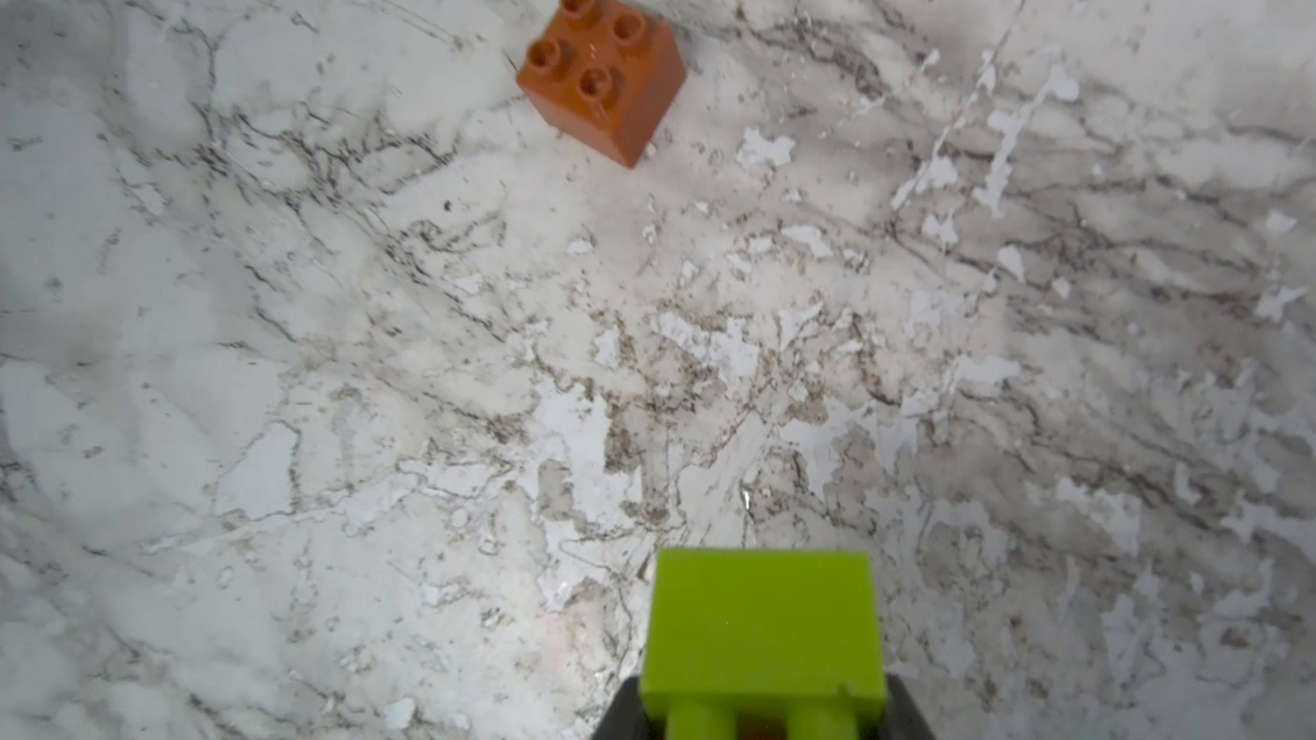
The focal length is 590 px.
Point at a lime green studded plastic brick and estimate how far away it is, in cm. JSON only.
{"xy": [761, 630], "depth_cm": 8.1}
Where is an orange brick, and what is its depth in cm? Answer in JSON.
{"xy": [602, 75], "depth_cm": 15.2}
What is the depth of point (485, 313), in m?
0.17
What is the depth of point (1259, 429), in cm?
14.3
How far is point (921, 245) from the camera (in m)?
0.16
